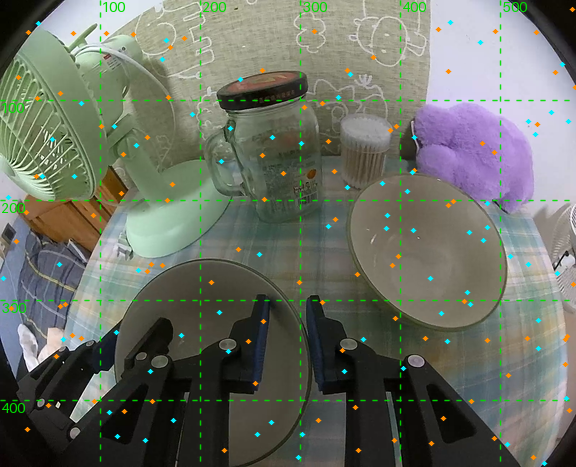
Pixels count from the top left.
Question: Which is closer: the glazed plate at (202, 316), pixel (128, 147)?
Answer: The glazed plate at (202, 316).

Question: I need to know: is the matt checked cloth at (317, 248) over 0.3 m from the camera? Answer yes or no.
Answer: No.

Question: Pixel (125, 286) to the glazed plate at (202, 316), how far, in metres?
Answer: About 0.154 m.

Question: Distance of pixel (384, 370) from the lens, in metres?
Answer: About 0.065 m.

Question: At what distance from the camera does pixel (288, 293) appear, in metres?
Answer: About 0.187 m.

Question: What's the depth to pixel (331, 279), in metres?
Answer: About 0.188 m.

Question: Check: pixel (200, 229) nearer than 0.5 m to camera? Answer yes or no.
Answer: Yes.

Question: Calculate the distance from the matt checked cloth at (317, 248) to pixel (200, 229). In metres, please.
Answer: About 0.130 m.

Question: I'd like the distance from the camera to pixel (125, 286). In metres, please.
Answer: About 0.214 m.

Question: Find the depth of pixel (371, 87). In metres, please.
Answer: About 0.205 m.

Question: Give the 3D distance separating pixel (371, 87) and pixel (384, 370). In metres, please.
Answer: About 0.285 m.

